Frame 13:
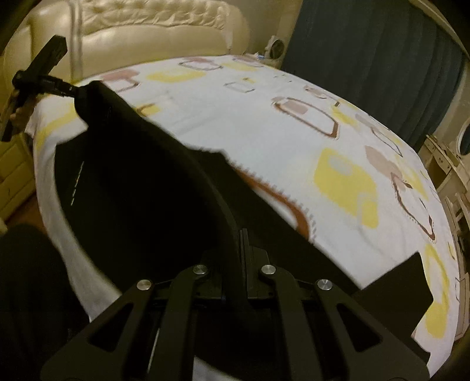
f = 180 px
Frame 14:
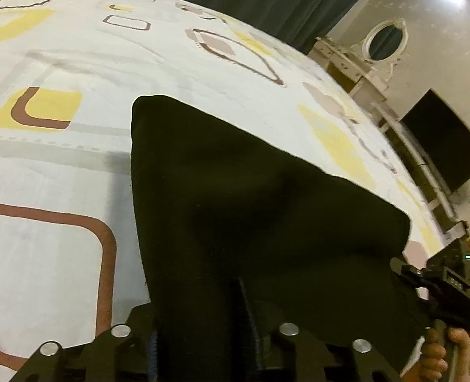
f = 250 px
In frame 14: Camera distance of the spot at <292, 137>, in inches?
14.2 inches.
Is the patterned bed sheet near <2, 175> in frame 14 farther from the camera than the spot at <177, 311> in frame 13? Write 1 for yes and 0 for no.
1
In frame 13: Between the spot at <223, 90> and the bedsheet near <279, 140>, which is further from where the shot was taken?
The spot at <223, 90>.
